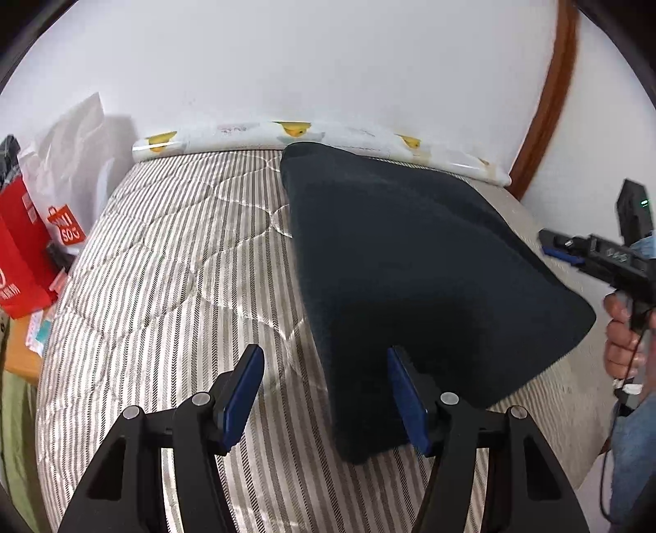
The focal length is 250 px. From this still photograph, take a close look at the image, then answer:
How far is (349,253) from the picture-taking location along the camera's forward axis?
0.165m

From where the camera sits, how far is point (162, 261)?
0.211 m

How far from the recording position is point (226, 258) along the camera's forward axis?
22.4 cm

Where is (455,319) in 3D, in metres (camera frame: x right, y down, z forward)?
(0.082, 0.021, 0.143)

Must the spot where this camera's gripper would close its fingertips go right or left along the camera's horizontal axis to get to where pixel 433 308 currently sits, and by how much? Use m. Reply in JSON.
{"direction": "right", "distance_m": 0.067}

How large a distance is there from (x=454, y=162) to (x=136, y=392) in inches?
26.13

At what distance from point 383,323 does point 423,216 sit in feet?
0.381

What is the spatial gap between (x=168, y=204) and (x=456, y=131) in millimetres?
626

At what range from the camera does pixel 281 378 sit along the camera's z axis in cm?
16.5

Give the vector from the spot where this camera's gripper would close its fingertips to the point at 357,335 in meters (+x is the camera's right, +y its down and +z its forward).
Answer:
(0.018, -0.008, 0.001)

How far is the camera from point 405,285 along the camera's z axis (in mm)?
153

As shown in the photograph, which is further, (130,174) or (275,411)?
(130,174)

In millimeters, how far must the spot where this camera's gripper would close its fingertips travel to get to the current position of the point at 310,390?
51

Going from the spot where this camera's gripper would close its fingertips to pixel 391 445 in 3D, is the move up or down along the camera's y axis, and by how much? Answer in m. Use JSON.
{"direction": "down", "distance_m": 0.044}

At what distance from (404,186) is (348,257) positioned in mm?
131

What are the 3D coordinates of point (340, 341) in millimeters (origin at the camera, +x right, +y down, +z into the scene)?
(8, 29, 129)

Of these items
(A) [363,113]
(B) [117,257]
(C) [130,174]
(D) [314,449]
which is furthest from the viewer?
(A) [363,113]

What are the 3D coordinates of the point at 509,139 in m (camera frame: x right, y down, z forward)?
(0.535, -0.422, 0.492)

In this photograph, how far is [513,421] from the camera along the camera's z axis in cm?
5.3

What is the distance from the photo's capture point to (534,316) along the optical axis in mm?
149

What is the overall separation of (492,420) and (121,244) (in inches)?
13.12

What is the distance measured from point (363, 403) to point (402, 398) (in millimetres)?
39

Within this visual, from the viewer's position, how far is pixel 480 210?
23.2cm

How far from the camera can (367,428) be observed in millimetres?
108

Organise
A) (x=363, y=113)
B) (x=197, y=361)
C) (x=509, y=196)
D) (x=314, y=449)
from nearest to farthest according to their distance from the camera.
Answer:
(x=314, y=449), (x=197, y=361), (x=363, y=113), (x=509, y=196)

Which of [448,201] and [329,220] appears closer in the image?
[329,220]

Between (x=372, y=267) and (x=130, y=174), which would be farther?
(x=130, y=174)
